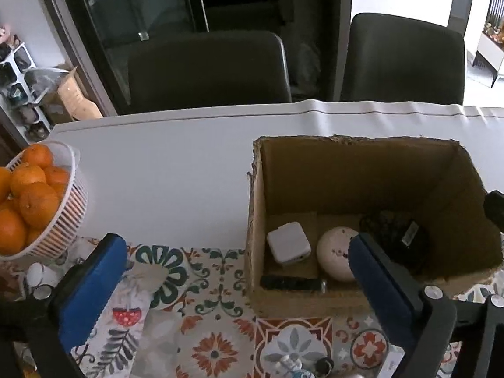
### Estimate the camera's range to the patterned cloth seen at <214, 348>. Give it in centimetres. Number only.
26.4

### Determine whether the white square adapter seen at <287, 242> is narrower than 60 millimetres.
yes

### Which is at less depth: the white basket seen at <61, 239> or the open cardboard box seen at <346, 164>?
open cardboard box

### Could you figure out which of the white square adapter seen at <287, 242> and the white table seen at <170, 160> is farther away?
white table

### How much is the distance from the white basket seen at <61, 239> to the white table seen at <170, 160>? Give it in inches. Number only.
9.3

